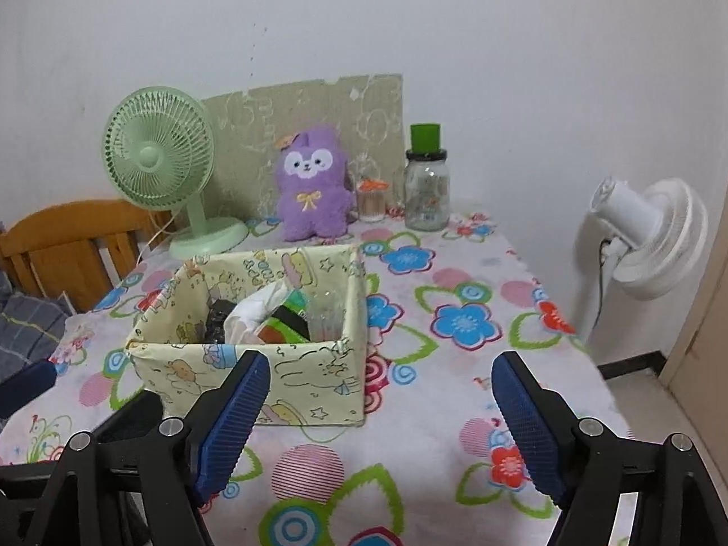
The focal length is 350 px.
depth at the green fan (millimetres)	449
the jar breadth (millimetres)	75
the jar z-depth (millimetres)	579
